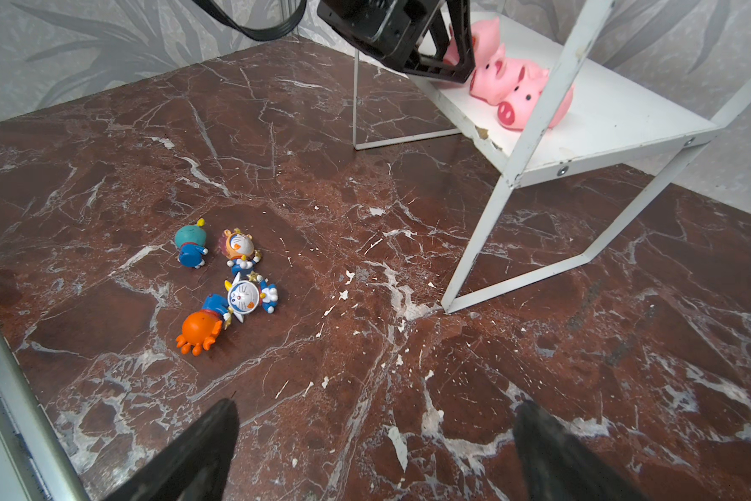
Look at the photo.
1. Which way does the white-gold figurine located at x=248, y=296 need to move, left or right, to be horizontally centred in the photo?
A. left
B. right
B.
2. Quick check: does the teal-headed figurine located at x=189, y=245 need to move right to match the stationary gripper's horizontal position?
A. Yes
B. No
A.
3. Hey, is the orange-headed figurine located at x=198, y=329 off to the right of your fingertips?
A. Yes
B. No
B.
